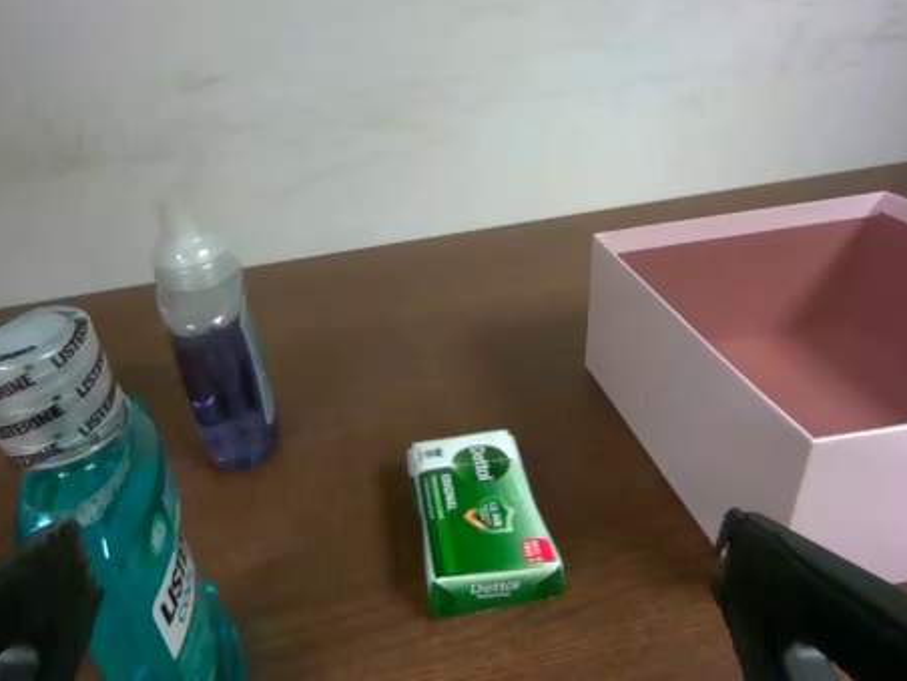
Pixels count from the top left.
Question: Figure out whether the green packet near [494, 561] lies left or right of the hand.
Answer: Right.

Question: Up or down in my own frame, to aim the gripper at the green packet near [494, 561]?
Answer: Down.

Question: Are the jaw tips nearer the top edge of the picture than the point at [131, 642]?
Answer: Yes.

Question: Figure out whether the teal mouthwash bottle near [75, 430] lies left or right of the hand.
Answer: Left.

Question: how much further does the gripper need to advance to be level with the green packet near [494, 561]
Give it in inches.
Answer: 5in.

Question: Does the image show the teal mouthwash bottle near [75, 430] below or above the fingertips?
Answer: Above.

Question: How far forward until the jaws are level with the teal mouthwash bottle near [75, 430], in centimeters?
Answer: 6cm.

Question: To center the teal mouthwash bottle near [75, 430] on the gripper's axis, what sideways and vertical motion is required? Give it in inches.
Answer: Left by 3in / down by 1in.

